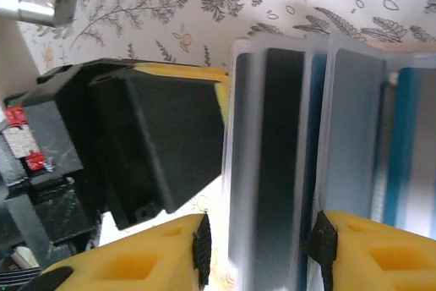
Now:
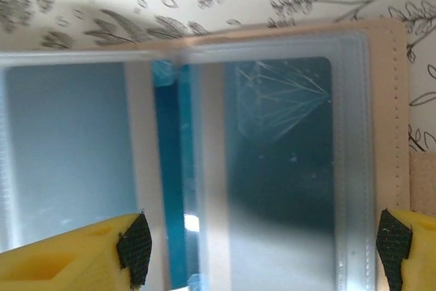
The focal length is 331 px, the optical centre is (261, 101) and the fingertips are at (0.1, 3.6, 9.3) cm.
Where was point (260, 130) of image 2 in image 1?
out of view
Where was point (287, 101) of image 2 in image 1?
out of view
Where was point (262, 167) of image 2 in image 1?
out of view
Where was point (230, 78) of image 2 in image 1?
out of view
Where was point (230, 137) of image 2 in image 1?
out of view
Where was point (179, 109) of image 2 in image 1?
[395, 108]
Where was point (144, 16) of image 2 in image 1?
[359, 16]
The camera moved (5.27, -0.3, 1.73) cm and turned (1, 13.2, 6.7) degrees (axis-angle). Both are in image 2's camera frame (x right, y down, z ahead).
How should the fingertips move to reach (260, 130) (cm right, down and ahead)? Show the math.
Same point in image 1: out of view, so can't triangulate
Estimated depth ≈ 11.1 cm
Right of the camera = (x − centre x) × depth / focal length = (260 − 261) × 11.1 / 331 = 0.0 cm
Down from the camera = (y − centre y) × depth / focal length = (130 − 101) × 11.1 / 331 = 1.0 cm
Offset = (right, down, depth) − fingertips = (0.0, 1.0, 11.1) − (0.1, 3.6, 9.3) = (-0.1, -2.6, 1.8) cm
Would closing now pinch that exact spot? no
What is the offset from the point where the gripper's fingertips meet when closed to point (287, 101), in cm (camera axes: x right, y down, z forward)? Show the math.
Same point in image 1: out of view, so can't triangulate
Estimated depth ≈ 10.9 cm
Right of the camera = (x − centre x) × depth / focal length = (287 − 261) × 10.9 / 331 = 0.9 cm
Down from the camera = (y − centre y) × depth / focal length = (101 − 101) × 10.9 / 331 = 0.0 cm
Offset = (right, down, depth) − fingertips = (0.9, 0.0, 10.9) − (0.1, 3.6, 9.3) = (0.8, -3.6, 1.6) cm
Would closing now pinch that exact spot? no
